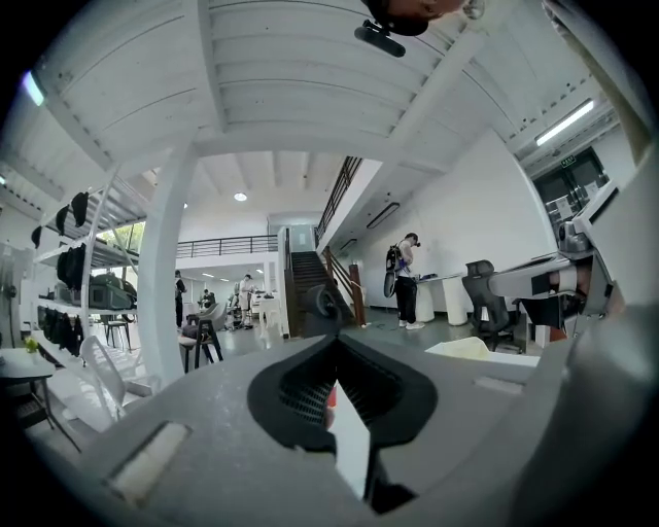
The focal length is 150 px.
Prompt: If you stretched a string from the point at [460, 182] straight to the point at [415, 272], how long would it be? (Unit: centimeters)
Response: approx. 185.7 centimeters

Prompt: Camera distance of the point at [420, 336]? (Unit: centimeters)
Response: approx. 185.2 centimeters

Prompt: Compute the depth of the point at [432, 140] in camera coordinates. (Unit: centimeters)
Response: approx. 163.1 centimeters

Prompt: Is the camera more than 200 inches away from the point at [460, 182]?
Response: no

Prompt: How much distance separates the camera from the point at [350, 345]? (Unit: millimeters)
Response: approx. 94 millimeters

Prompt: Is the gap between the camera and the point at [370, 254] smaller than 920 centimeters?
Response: yes

